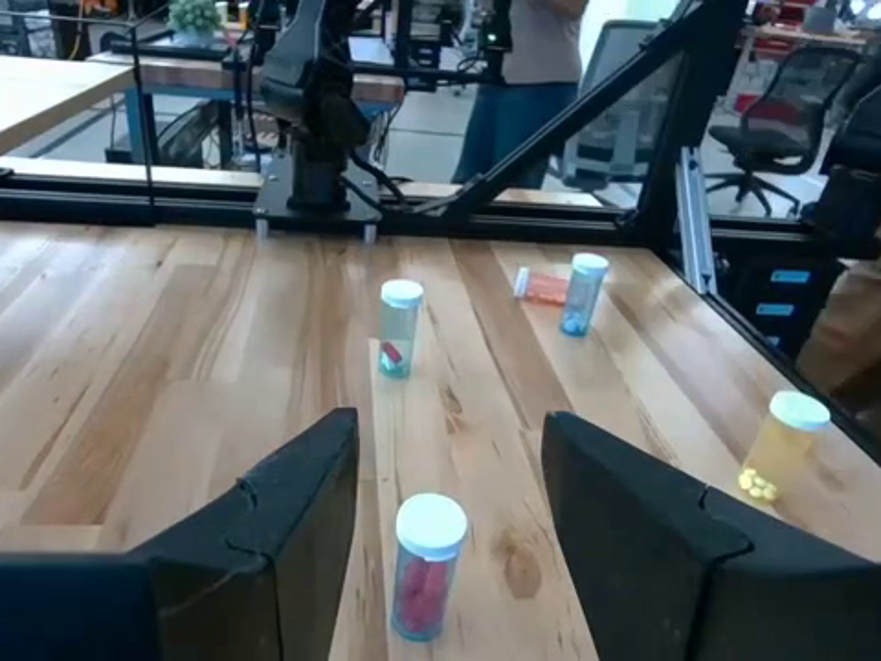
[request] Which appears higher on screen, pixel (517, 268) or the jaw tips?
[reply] pixel (517, 268)
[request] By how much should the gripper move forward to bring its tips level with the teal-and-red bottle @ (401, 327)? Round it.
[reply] 0.27 metres
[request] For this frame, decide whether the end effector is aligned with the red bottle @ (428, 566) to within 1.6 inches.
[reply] nope
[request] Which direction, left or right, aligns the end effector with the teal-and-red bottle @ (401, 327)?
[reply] left
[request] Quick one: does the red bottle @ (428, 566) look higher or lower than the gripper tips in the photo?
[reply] lower
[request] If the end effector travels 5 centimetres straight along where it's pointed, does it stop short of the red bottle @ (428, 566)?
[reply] yep
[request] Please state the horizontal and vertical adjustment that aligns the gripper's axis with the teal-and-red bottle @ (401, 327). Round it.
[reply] left: 0.02 metres / down: 0.07 metres
